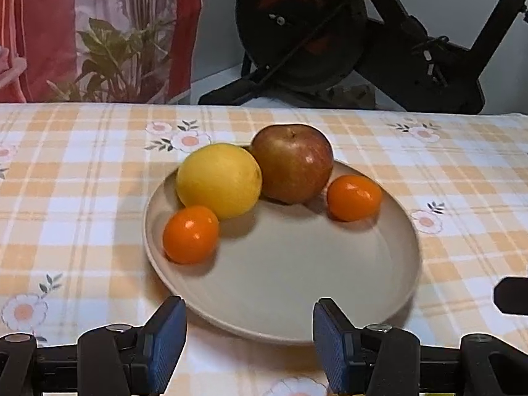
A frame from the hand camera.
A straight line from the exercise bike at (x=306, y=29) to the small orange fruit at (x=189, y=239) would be 121.5 cm long.
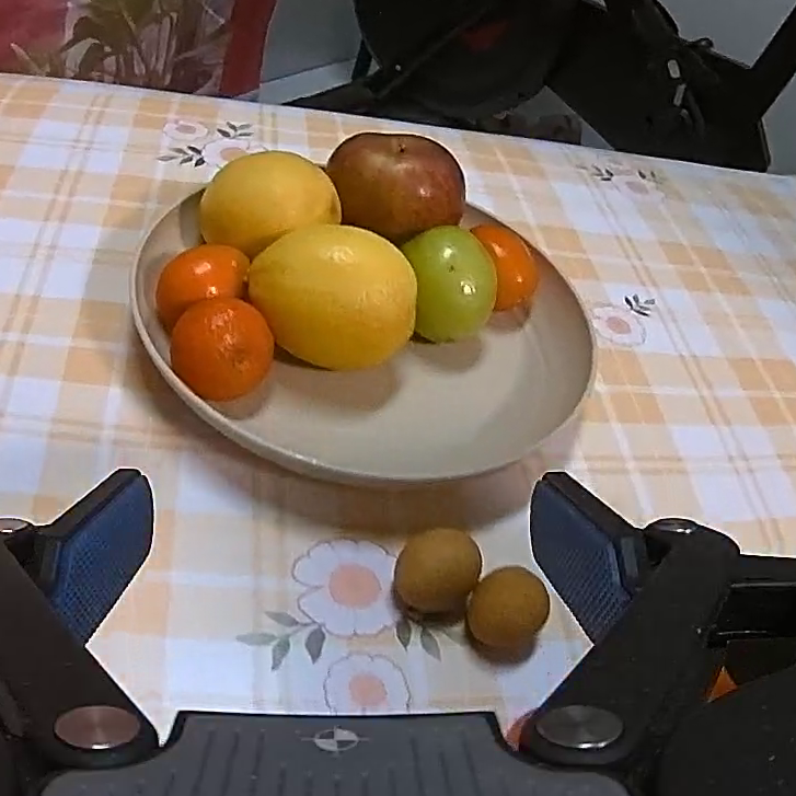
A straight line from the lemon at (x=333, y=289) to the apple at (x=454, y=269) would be 6.1 cm long.
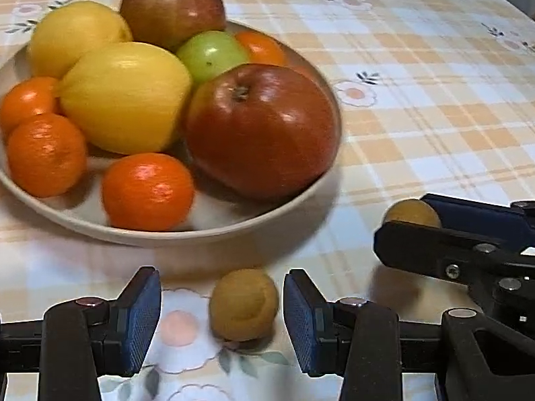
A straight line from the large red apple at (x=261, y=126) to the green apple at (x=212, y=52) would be 6.9 cm long.
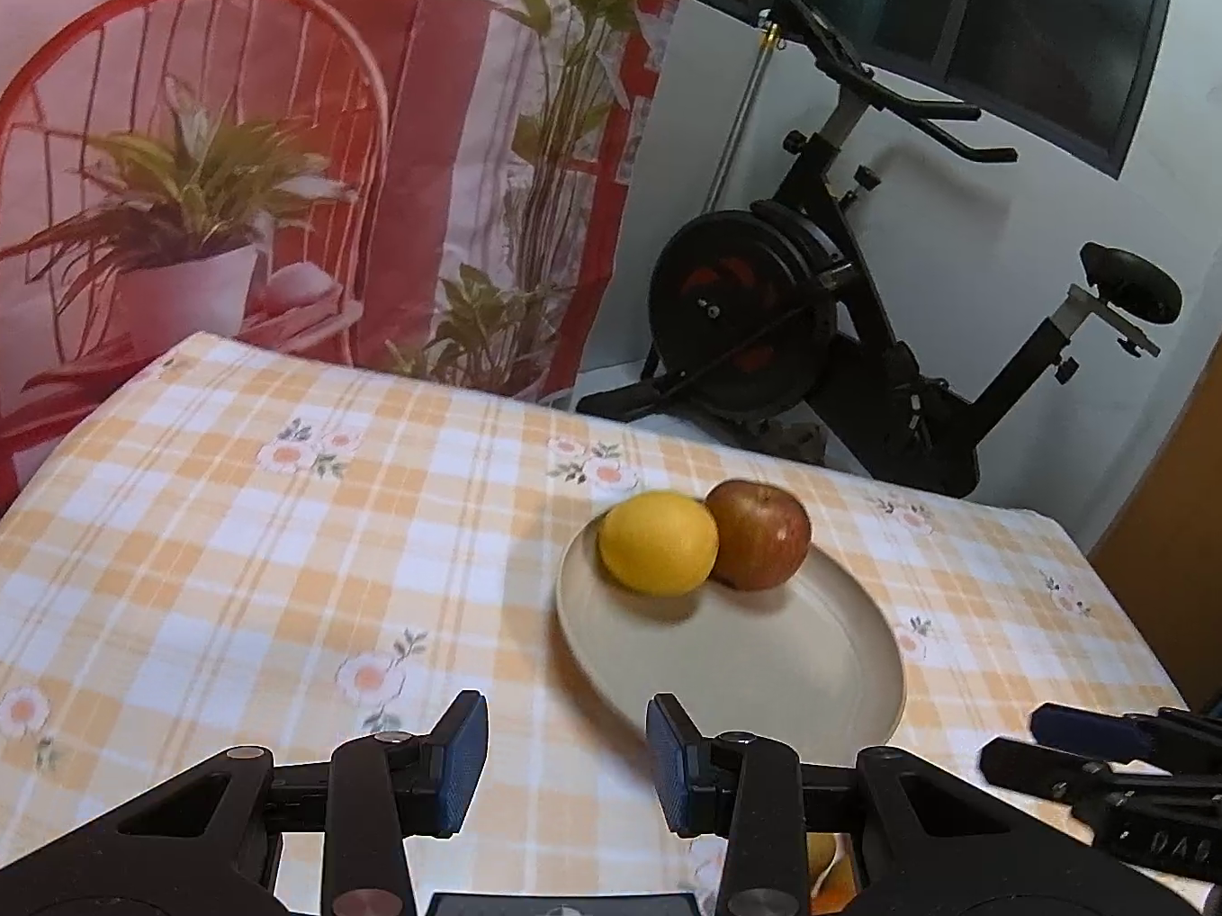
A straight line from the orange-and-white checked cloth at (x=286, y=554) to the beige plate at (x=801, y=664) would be 28.4 cm long.
